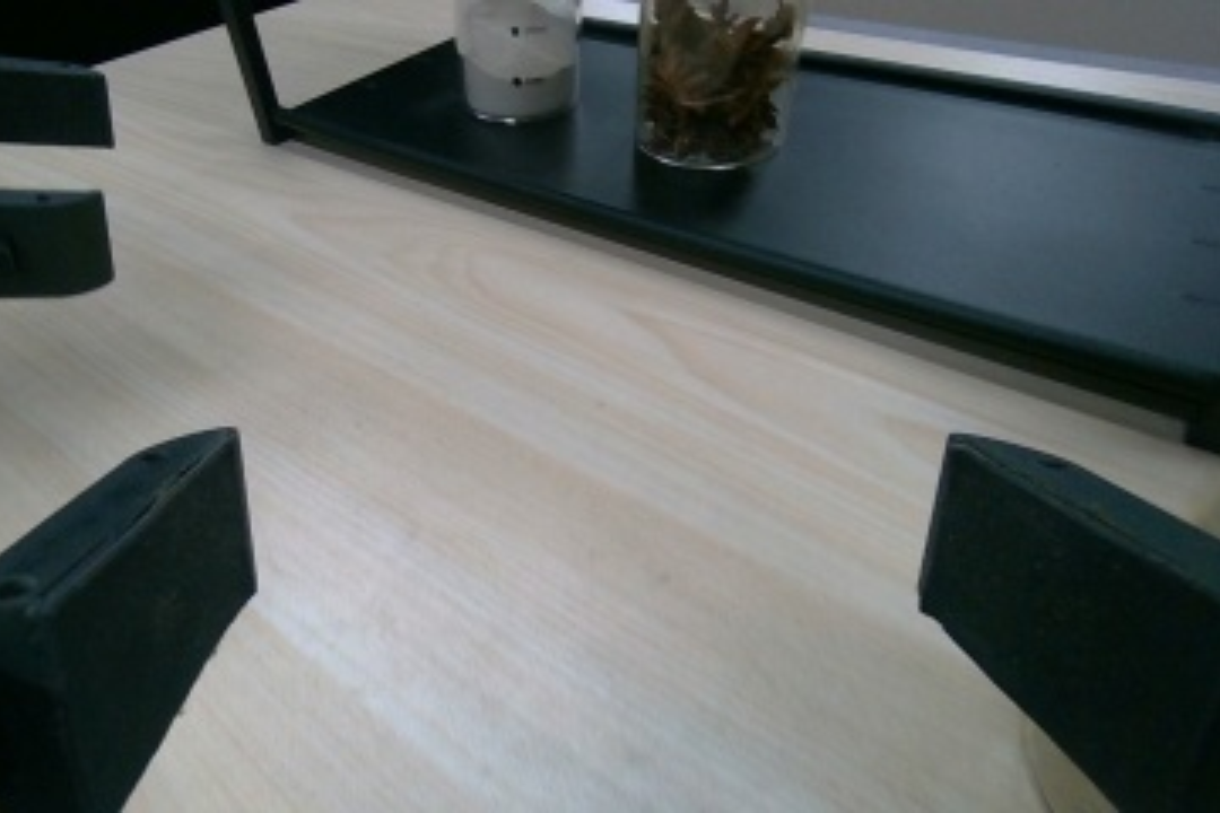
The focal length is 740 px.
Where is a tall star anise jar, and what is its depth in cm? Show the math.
Position in the image: (716, 42)
Opposite edges: (638, 84), (791, 84)
Span in pixels = 791 - 638 = 153 px
Actual span ≈ 6.0 cm
Depth = focal length * actual span / span in pixels = 740 * 6.0 / 153 = 29.0 cm
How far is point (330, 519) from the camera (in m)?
0.192
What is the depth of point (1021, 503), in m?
0.080
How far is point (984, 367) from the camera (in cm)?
22.2
